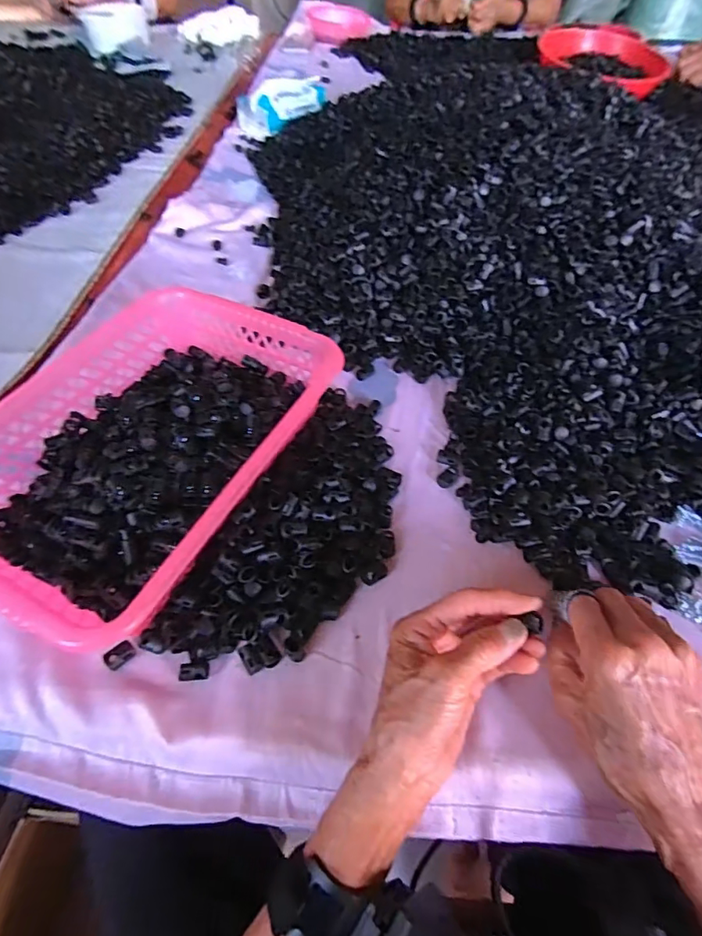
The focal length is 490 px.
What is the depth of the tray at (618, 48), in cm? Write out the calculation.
Edges: (542, 32), (670, 77)
True size ≈ 26.4 cm
Apparent size = √((670 - 542)² + (77 - 32)²) = 136 px
Distance from the camera = focal length × true size / apparent size = 490 × 26.4 / 136 = 95.1 cm
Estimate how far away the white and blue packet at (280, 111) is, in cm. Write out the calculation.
Edges: (239, 126), (321, 81)
True size ≈ 17.4 cm
Apparent size = √((321 - 239)² + (126 - 81)²) = 94 px
Distance from the camera = focal length × true size / apparent size = 490 × 17.4 / 94 = 90.7 cm
